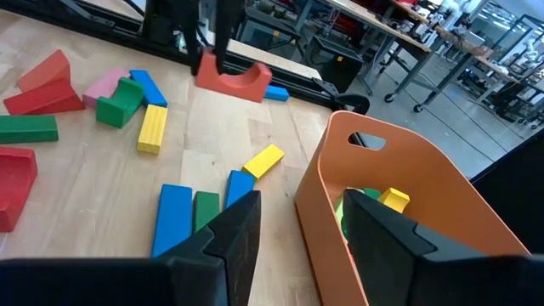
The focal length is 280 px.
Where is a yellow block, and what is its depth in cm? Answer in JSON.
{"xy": [150, 140], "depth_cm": 30.1}
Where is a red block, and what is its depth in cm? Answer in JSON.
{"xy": [18, 158], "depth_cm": 21.6}
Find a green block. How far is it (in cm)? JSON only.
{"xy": [23, 128], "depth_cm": 24.7}
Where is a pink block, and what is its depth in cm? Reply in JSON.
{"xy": [103, 88], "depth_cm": 32.5}
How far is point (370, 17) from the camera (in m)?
2.807
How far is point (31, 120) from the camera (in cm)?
25.7
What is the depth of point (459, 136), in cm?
334.2
